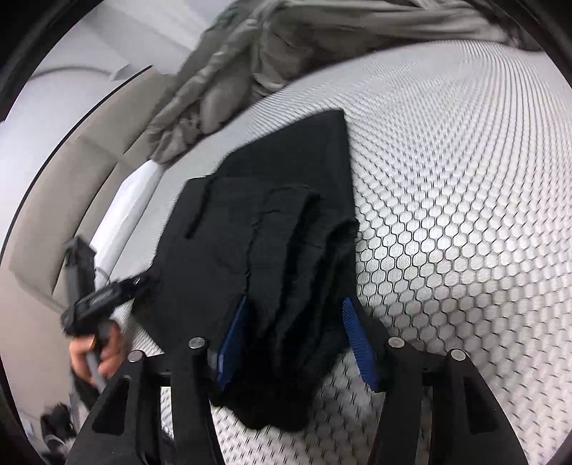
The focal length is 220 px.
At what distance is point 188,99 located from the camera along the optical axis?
51.8cm

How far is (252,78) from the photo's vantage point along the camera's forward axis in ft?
1.559

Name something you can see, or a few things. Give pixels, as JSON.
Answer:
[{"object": "beige headboard", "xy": [72, 186]}, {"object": "pants", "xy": [271, 222]}, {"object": "white pillow", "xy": [132, 200]}]

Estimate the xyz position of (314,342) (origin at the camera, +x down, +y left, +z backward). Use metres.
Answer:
(0.049, -0.012, -0.103)

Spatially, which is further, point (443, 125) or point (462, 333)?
point (443, 125)

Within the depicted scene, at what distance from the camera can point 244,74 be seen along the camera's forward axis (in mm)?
459

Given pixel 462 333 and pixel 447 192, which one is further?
pixel 447 192

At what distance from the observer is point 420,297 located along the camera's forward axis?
9.2 centimetres

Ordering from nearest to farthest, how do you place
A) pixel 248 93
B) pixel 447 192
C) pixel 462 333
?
pixel 462 333 → pixel 447 192 → pixel 248 93

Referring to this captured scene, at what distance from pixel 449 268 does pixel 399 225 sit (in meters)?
0.040

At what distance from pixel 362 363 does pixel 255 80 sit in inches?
25.98

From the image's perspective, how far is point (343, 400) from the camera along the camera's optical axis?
3.43 inches

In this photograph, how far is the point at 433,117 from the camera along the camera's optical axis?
0.140m

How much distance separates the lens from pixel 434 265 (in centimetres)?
9.5

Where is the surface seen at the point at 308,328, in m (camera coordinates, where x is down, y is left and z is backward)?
(0.042, -0.009, -0.106)

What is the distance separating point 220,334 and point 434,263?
10.6cm

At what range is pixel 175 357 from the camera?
0.207ft

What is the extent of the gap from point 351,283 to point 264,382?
2.80 inches
